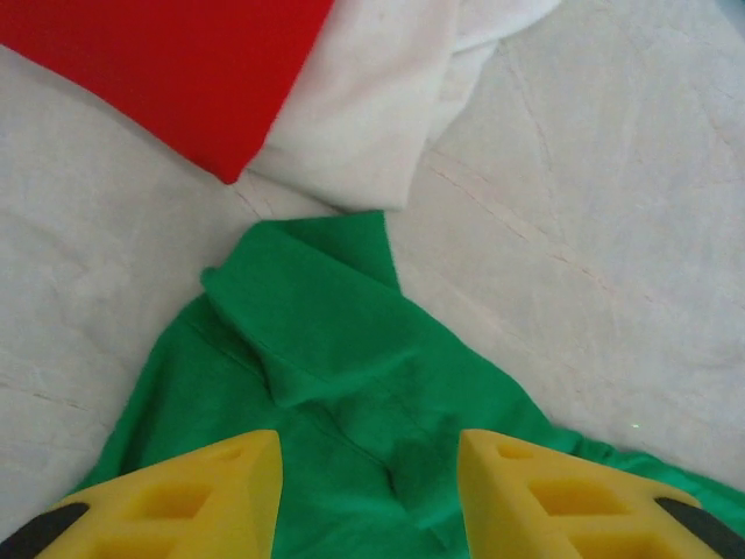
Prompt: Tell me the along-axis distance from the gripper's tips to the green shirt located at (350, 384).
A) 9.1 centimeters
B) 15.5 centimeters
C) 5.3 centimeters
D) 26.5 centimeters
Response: C

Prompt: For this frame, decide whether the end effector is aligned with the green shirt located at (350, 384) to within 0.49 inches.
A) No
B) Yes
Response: A

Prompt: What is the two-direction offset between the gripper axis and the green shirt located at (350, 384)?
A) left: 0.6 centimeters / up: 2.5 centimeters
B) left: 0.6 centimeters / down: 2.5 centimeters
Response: B

